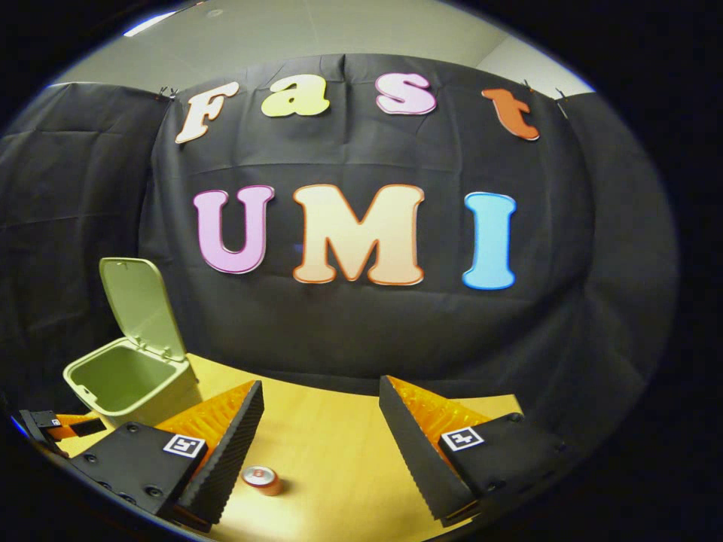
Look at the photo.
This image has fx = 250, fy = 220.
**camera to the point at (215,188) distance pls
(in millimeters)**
608

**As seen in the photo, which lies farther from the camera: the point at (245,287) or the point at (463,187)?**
point at (245,287)

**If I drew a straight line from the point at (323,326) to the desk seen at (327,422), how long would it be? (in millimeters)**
308

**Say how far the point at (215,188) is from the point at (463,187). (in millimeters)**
686

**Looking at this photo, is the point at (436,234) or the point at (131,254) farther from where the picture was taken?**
point at (131,254)

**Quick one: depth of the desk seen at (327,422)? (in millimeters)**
514

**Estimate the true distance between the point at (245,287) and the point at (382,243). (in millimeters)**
418

